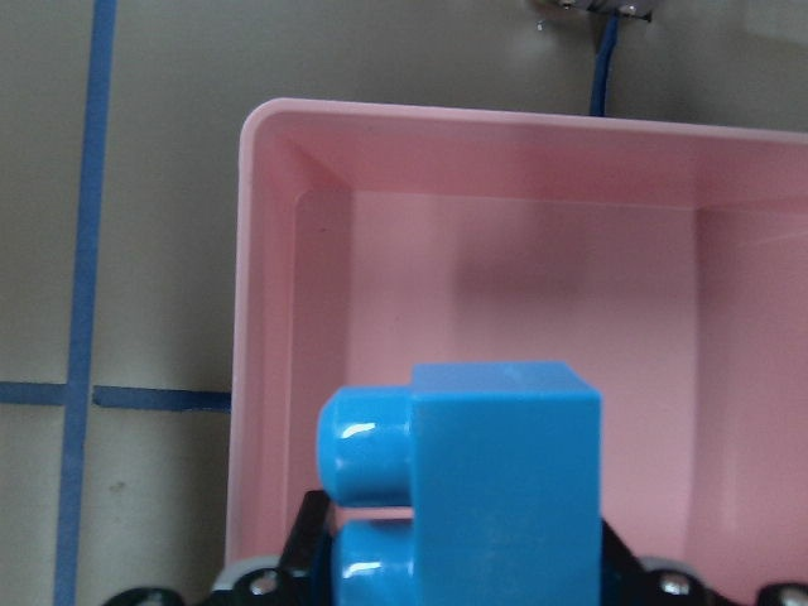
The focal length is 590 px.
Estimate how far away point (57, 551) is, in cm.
26.0
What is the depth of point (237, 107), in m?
0.268
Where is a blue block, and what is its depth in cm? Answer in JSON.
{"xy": [489, 447], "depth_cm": 11.6}
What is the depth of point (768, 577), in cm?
29.8
